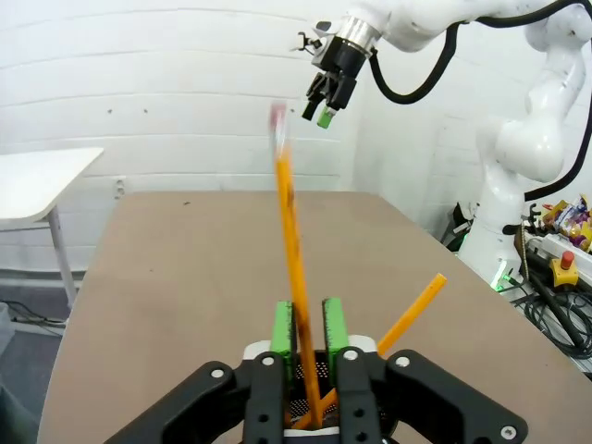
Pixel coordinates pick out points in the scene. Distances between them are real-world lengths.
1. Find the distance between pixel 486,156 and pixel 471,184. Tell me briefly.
The distance is about 162.4 cm.
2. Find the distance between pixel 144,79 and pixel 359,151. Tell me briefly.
The distance is about 114.2 cm.
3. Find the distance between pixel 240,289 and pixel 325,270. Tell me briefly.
The distance is about 12.8 cm.
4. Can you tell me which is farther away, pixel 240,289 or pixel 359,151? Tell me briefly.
It would be pixel 359,151.
